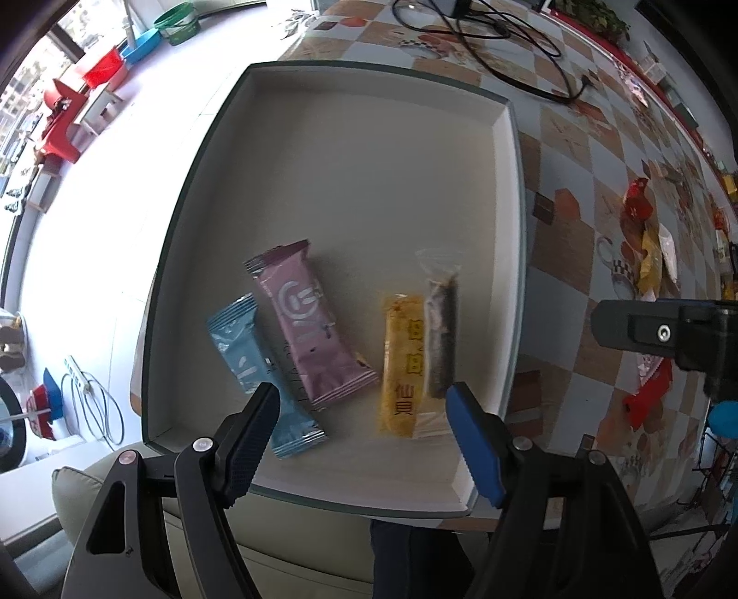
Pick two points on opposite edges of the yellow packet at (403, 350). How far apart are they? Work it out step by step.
Physical span ≈ 7.8 cm
Opposite edges: (399, 436), (407, 295)
Apparent span = sqrt((407 - 399)^2 + (436 - 295)^2) = 141 px
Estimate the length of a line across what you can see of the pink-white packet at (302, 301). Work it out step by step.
Physical span ≈ 9.2 cm
Opposite edges: (276, 247), (347, 395)
Apparent span = sqrt((347 - 276)^2 + (395 - 247)^2) = 164 px
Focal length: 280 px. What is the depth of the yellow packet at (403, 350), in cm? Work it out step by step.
Depth = focal length * physical span / apparent span = 280 * 7.8 / 141 = 15.5 cm
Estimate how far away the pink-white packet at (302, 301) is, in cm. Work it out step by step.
Depth = focal length * physical span / apparent span = 280 * 9.2 / 164 = 15.7 cm
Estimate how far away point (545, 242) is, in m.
0.17
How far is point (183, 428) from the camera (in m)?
0.15
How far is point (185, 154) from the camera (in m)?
0.76
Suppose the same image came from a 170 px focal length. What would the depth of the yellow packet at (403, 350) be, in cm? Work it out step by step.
Depth = focal length * physical span / apparent span = 170 * 7.8 / 141 = 9.4 cm
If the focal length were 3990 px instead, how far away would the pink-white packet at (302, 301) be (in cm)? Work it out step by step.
Depth = focal length * physical span / apparent span = 3990 * 9.2 / 164 = 223.8 cm
